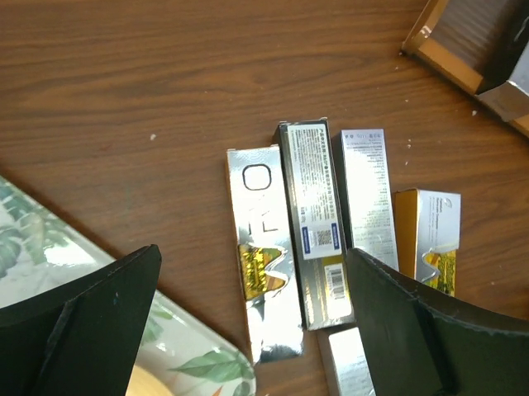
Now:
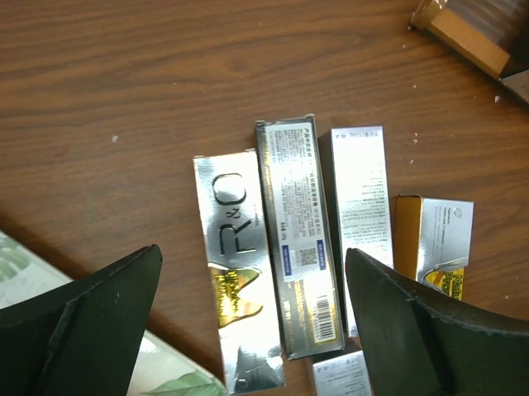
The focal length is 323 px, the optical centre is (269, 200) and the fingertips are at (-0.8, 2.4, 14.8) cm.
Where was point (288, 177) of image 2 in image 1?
[307, 169]
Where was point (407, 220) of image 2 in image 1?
[406, 209]
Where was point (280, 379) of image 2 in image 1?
[300, 349]
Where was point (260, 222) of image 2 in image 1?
[283, 206]
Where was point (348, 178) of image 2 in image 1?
[356, 172]
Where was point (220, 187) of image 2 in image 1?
[249, 176]
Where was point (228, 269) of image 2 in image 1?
[255, 247]
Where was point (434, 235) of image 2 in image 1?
[429, 221]
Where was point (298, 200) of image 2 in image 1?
[315, 188]
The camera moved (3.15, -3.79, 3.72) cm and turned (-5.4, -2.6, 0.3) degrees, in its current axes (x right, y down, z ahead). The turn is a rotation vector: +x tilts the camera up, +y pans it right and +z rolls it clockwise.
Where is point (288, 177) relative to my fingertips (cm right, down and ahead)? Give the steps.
Match in image 1: (307, 169)
Lens distortion: small
Without the rotation = (307, 169) rotated by (5.4, 2.6, -0.3) degrees = (322, 137)
Disparity in y = 137 - 177 = -40 px
Pixels from centre = 137 - 200 = -63 px
Depth = (focal length * move down - pixels from centre * move ahead) / disparity = (323 * (-3.79) - (-63) * 3.72) / (-40) = (-1224.17 - (-234.36)) / (-40) = -989.81 / (-40) = 24.7 cm
Right of the camera = (x - centre x) * depth / focal length = (288 - 269) * 24.7 / 323 = 1.5 cm
Down from the camera = (y - centre y) * depth / focal length = (177 - 200) * 24.7 / 323 = -1.8 cm
From the fingertips = (right, down, depth) - fingertips = (1.5, -1.8, 24.7) - (-0.8, 2.4, 14.8) = (2.3, -4.2, 9.9) cm
Is that point where the fingertips would close? no
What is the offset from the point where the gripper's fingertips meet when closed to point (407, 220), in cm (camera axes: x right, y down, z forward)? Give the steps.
Match in image 1: (406, 209)
Lens distortion: small
Without the rotation = (406, 209) rotated by (5.4, 2.6, -0.3) degrees = (424, 178)
Disparity in y = 178 - 220 = -42 px
Pixels from centre = 178 - 200 = -22 px
Depth = (focal length * move down - pixels from centre * move ahead) / disparity = (323 * (-3.79) - (-22) * 3.72) / (-42) = (-1224.17 - (-81.84)) / (-42) = -1142.33 / (-42) = 27.2 cm
Right of the camera = (x - centre x) * depth / focal length = (407 - 269) * 27.2 / 323 = 11.6 cm
Down from the camera = (y - centre y) * depth / focal length = (220 - 200) * 27.2 / 323 = 1.7 cm
From the fingertips = (right, down, depth) - fingertips = (11.6, 1.7, 27.2) - (-0.8, 2.4, 14.8) = (12.4, -0.7, 12.4) cm
Is that point where the fingertips would close? no
